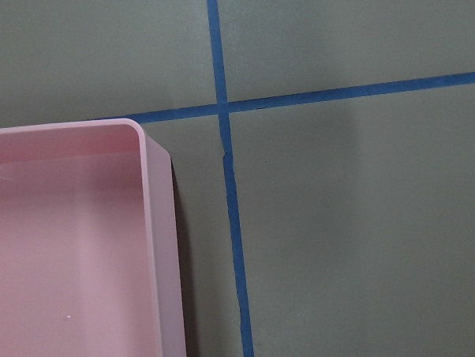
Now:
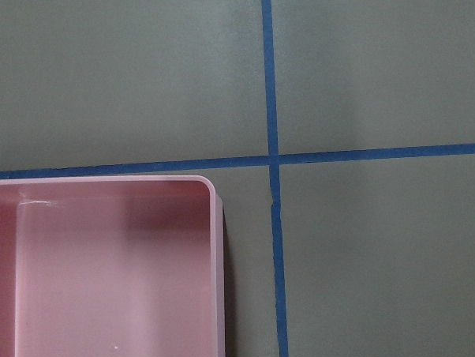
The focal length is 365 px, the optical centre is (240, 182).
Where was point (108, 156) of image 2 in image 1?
[45, 116]
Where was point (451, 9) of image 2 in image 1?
out of view
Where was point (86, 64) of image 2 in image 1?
[13, 16]
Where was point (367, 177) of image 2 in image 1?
[322, 120]
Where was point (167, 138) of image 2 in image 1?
[107, 92]
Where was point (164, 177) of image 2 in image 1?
[87, 123]
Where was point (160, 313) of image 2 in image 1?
[112, 277]
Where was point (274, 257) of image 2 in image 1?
[229, 212]
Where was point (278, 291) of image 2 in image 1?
[234, 246]
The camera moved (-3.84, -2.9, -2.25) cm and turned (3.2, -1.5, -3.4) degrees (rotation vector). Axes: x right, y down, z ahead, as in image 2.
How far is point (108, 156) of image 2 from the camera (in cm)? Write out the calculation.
In image 1: (45, 116)
Lens distortion: small
Without the rotation = (45, 116) rotated by (-3.2, 1.5, 3.4) degrees = (62, 127)
Disparity in x = 62 − 108 = -46 px
Pixels from centre = 62 − 240 = -178 px
Depth = (focal length × move right − pixels from centre × move ahead) ÷ disparity = (365 × (-3.84) − (-178) × (-2.25)) ÷ (-46) = (-1401.6 − 400.5) ÷ (-46) = -1802.1 ÷ (-46) = 39.2 cm
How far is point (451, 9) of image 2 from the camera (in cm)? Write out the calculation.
In image 1: out of view, so can't triangulate
Depth by eye ≈ 37.3 cm
